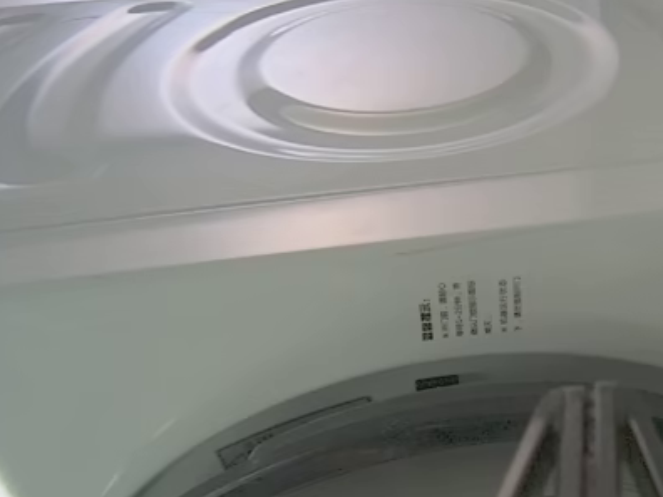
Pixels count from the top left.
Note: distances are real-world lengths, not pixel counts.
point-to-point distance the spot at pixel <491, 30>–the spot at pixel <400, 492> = 32.2 centimetres
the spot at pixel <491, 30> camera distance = 55.8 centimetres
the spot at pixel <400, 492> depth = 38.2 centimetres
